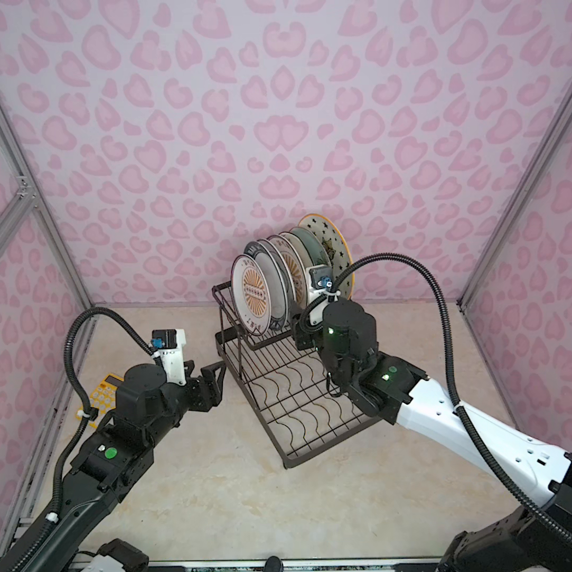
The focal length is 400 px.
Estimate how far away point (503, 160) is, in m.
0.927
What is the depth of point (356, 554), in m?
0.792
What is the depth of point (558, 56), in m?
0.771
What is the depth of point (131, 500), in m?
0.857
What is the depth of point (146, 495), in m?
0.869
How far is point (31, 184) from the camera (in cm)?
93.2
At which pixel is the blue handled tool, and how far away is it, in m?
(273, 569), 0.718 m
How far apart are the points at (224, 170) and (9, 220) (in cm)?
49.1
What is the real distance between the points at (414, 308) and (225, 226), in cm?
63.0
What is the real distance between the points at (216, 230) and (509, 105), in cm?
71.6
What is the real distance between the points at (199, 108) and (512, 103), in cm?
66.3
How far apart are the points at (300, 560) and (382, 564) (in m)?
0.161
